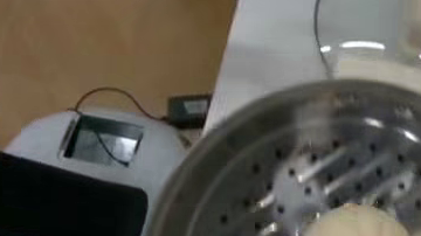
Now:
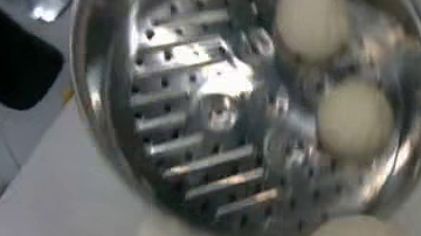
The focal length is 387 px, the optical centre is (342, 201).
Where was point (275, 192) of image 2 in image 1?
out of view
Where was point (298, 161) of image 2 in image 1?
out of view
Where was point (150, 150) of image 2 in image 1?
out of view
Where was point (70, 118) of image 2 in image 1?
out of view
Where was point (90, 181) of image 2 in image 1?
out of view
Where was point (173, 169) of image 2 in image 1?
out of view
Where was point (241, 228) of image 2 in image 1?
out of view
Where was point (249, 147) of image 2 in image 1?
out of view
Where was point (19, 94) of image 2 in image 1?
out of view
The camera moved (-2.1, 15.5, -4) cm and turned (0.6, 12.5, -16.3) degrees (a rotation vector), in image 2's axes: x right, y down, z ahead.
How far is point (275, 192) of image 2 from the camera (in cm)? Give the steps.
In image 1: out of view, so can't triangulate
Depth ≈ 36.8 cm
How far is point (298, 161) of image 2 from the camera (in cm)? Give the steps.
In image 1: out of view, so can't triangulate
Depth ≈ 37.7 cm
